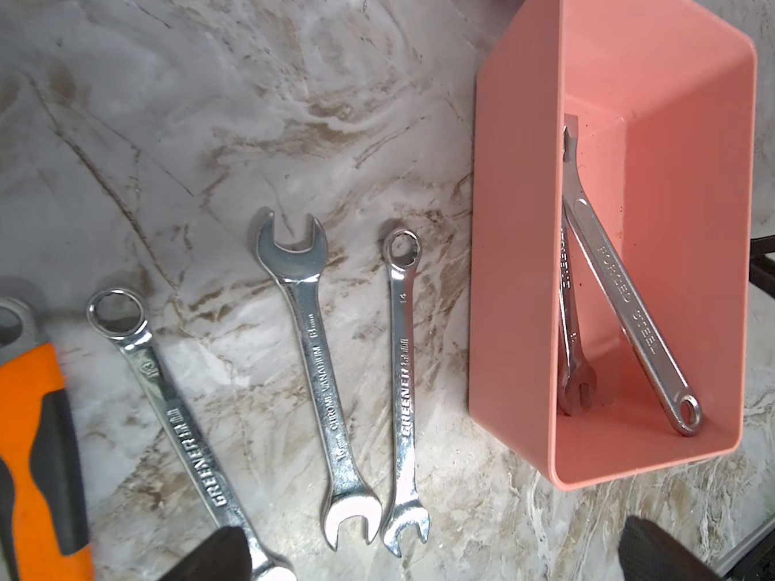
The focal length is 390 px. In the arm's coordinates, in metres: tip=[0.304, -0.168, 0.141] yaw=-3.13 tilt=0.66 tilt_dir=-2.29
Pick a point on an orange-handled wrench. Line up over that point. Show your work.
Orange-handled wrench: at (13, 391)
Spot straight below the gripper: (328, 427)
Gap right in the picture ≈ -0.118 m
Gap up in the picture ≈ 0.028 m
Picture right, in the arm's axes = (cos(yaw), sin(yaw)) = (cos(-3.13), sin(-3.13)) = (-1.000, -0.012)
Picture up, in the arm's axes = (-sin(yaw), cos(yaw)) = (0.012, -1.000)
Move = gap right * picture right + gap up * picture up = -0.118 * (-1.000, -0.012) + 0.028 * (0.012, -1.000) = (0.118, -0.027) m
New position = tip + move = (0.304, -0.168) + (0.118, -0.027) = (0.422, -0.195) m
Distance to move = sqrt(0.118^2 + (-0.027)^2) = 0.121 m
Lined up already (within 0.02 m)? 0.121 >= 0.02, so no
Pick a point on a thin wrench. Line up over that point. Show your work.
Thin wrench: at (271, 572)
Spot straight below the gripper: (328, 427)
Gap right in the picture ≈ -0.028 m
Gap up in the picture ≈ -0.067 m
Picture right, in the arm's axes = (cos(yaw), sin(yaw)) = (cos(-3.13), sin(-3.13)) = (-1.000, -0.012)
Picture up, in the arm's axes = (-sin(yaw), cos(yaw)) = (0.012, -1.000)
Move = gap right * picture right + gap up * picture up = -0.028 * (-1.000, -0.012) + (-0.067) * (0.012, -1.000) = (0.027, 0.067) m
New position = tip + move = (0.304, -0.168) + (0.027, 0.067) = (0.331, -0.101) m
Distance to move = sqrt(0.027^2 + 0.067^2) = 0.072 m
Lined up already (within 0.02 m)? 0.072 >= 0.02, so no
